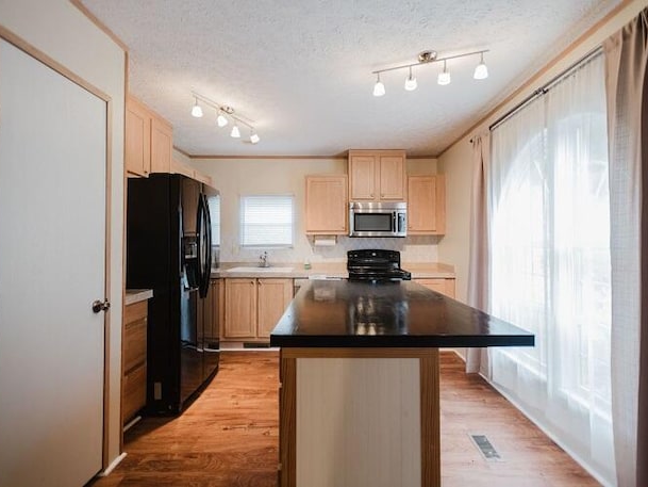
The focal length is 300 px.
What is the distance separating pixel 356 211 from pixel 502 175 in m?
1.75

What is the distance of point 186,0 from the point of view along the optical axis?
5.03 ft

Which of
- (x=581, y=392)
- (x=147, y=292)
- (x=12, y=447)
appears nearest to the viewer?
(x=12, y=447)

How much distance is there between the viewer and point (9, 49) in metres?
1.21

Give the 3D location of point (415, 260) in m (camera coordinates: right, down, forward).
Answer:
(1.30, 0.24, 4.32)

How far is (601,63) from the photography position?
5.20ft

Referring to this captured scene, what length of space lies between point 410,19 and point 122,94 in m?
1.73

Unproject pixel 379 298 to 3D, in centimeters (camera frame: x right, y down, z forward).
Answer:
(29, 29, 158)

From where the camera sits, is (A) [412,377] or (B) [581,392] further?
(B) [581,392]

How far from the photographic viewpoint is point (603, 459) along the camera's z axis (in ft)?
5.24

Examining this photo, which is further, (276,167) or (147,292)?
(276,167)

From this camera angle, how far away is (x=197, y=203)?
2.59 m

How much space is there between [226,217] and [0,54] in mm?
3166

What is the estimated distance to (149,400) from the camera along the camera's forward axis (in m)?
2.33

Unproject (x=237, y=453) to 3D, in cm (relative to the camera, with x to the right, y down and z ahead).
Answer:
(-54, 131, 191)

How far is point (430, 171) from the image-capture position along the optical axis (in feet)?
14.2

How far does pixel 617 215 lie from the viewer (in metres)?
1.40

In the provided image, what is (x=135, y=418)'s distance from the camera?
2.28m

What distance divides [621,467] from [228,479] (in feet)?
6.32

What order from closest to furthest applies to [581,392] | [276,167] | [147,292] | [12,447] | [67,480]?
[12,447], [67,480], [581,392], [147,292], [276,167]

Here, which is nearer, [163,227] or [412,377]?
[412,377]

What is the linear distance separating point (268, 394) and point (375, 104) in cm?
271

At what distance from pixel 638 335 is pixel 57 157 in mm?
2676
